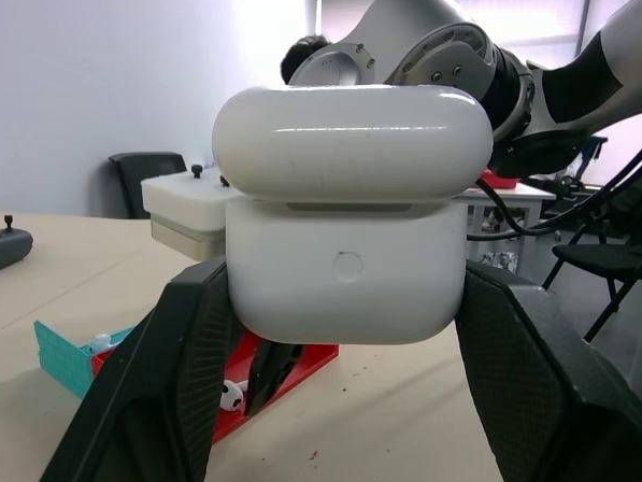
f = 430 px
Q1. Work out how far the spot at x=353, y=255 is from the spot at x=196, y=419. Measure in inches.
A1. About 1.6 inches.

Q2. Work out how far the spot at x=367, y=331 is from the spot at x=537, y=85. Measure in inches.
A2. About 10.5 inches.

Q3. Work out how far the spot at x=65, y=287 is from the spot at x=370, y=125. Measure in inches.
A3. About 18.6 inches.

Q4. At what distance from the camera does the spot at x=370, y=125 appear in inches?
A4. About 2.9 inches.

Q5. Is the spot at x=367, y=331 out past 7 inches from the camera? True or false?
A5. False.

